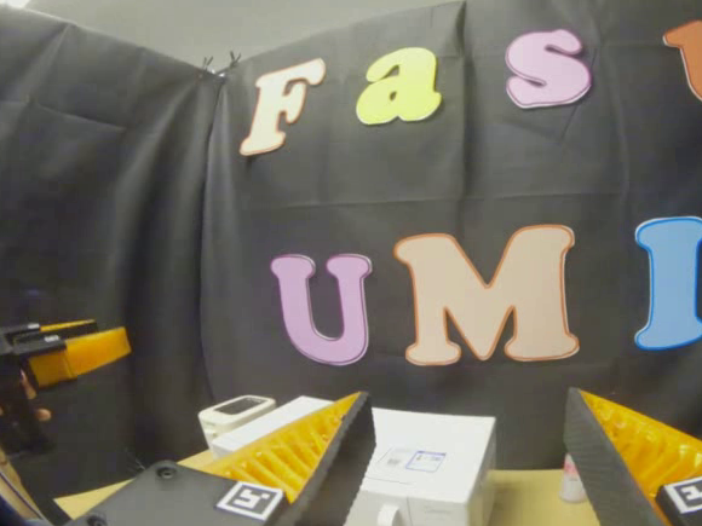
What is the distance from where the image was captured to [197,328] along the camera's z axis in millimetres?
1126

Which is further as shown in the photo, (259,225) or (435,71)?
(259,225)

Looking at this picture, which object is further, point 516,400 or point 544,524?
point 516,400

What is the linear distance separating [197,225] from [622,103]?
3.844 ft

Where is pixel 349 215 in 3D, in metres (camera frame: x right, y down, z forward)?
(-0.007, -0.126, 0.924)

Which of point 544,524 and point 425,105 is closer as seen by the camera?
point 544,524

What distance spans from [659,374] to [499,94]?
0.798 m

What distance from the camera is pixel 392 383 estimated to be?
89.3 centimetres

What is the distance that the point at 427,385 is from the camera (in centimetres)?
85.0

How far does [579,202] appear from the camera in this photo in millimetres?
660

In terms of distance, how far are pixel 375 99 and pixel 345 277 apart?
20.00 inches

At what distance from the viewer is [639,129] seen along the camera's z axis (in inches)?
22.77

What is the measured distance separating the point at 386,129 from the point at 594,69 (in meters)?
0.520

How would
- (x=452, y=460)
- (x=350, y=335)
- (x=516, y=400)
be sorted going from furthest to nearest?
(x=350, y=335) > (x=516, y=400) > (x=452, y=460)

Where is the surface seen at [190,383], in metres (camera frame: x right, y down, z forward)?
(-0.519, 0.413, 1.075)

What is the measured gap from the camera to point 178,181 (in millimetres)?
1029

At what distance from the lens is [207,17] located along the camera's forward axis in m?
1.902

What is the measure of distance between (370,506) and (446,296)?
51.6cm

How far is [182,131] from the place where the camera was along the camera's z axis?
39.81 inches

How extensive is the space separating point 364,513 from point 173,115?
1.139 metres

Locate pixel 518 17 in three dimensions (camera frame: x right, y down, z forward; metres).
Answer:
(0.369, -0.705, 0.720)

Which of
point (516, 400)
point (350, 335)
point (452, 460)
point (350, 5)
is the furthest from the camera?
point (350, 5)

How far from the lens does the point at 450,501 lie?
0.402 m
